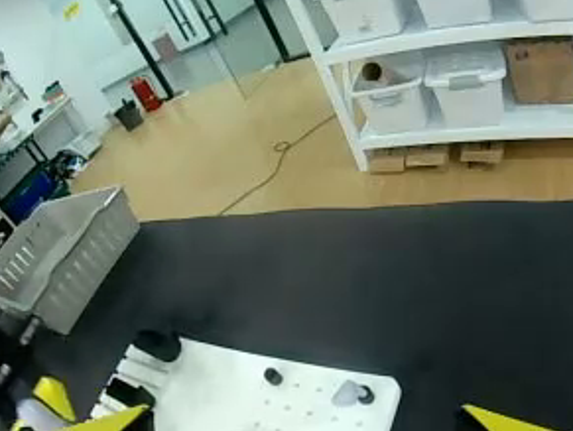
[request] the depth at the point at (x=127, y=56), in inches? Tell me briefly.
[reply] In camera coordinates, the point at (x=127, y=56) has a depth of 161.2 in.
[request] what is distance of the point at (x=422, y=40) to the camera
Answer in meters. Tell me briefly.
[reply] From where the picture was taken, the point at (x=422, y=40) is about 1.300 m away.
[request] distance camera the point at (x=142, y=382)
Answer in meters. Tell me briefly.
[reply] The distance between the lens and the point at (x=142, y=382) is 0.374 m.
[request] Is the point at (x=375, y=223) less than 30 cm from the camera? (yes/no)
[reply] no
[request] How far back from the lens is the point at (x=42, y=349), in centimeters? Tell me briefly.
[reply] The point at (x=42, y=349) lies at roughly 51.9 cm from the camera.
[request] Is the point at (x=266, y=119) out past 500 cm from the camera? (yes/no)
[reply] no
